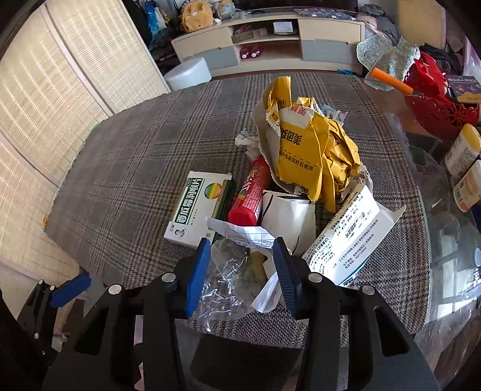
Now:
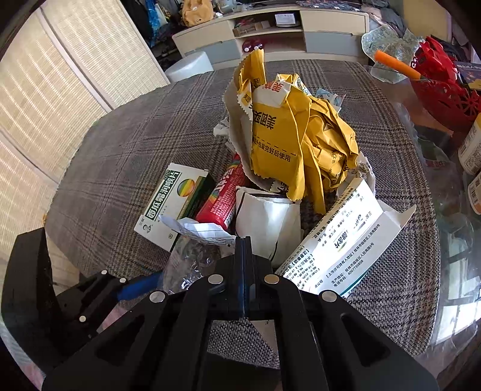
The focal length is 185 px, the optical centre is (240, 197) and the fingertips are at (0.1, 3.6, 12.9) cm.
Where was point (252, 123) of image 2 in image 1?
[280, 138]
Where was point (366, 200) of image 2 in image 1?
[367, 201]
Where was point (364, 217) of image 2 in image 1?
[366, 214]
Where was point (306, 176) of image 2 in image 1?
[322, 182]
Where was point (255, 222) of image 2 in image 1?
[282, 218]
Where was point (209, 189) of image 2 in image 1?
[233, 190]
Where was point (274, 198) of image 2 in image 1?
[297, 200]
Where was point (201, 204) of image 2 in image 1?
[230, 203]
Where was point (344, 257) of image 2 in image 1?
[352, 244]
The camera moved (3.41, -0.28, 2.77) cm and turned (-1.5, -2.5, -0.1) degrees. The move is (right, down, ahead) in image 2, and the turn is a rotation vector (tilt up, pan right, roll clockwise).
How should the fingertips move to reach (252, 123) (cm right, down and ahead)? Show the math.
Match in image 1: (280, 138)
Lens distortion: small
With the camera's turn undone = (280, 138) rotated by (1.5, 2.5, 0.1) degrees = (289, 132)
Disparity in x = 289 − 252 = 37 px
Pixels from centre = 289 − 240 = 49 px
Depth = (focal length × move right − pixels from centre × move ahead) ÷ disparity = (185 × 3.41 − 49 × 2.77) ÷ 37 = (630.85 − 135.73) ÷ 37 = 495.12 ÷ 37 = 13.4 cm
Right of the camera ≈ 0.9 cm
Down from the camera ≈ -5.7 cm
Offset = (right, down, depth) − fingertips = (0.9, -5.7, 13.4) − (0.1, 3.6, 12.9) = (0.8, -9.3, 0.5) cm
If I closed now, would that point be between the fingertips? no
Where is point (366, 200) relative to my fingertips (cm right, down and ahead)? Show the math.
Match in image 1: (367, 201)
Lens distortion: too large to triangulate
Depth by eye ≈ 11.3 cm
Right of the camera ≈ 9.2 cm
Down from the camera ≈ 0.2 cm
Offset = (right, down, depth) − fingertips = (9.2, 0.2, 11.3) − (0.1, 3.6, 12.9) = (9.1, -3.4, -1.6) cm
If I closed now, would that point be between the fingertips? no
